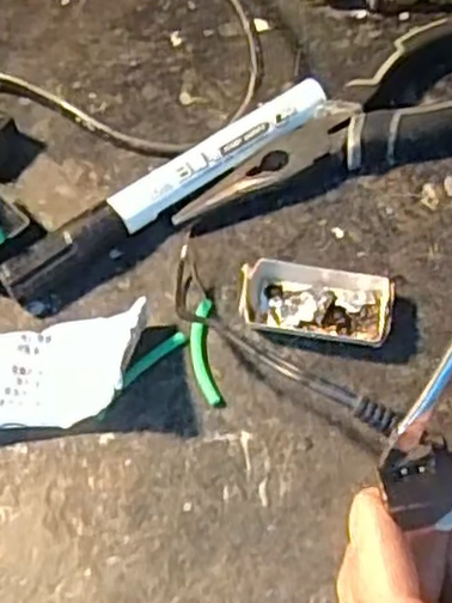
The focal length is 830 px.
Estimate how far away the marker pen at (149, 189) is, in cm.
30.3
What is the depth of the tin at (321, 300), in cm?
28.1
